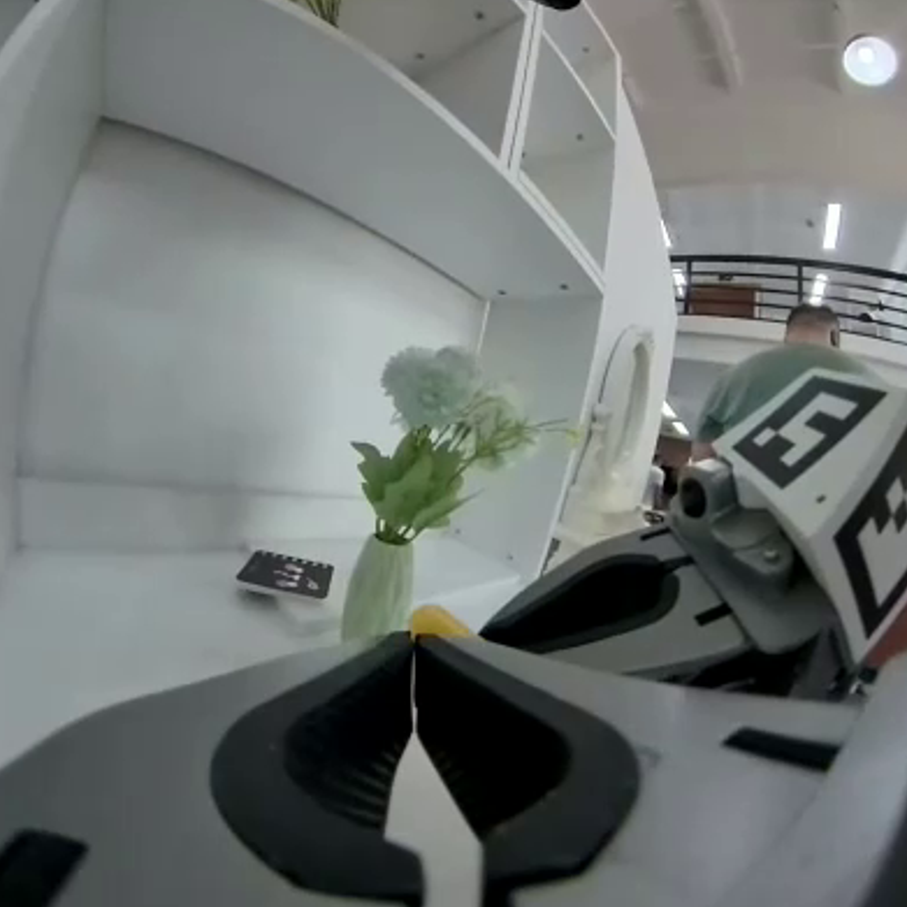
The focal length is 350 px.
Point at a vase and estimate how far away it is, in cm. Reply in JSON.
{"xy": [379, 592], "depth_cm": 26.3}
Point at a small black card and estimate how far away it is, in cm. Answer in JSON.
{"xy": [277, 574], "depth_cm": 37.2}
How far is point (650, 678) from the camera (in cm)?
9.0
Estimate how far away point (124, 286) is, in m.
0.305
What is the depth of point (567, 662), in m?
0.110
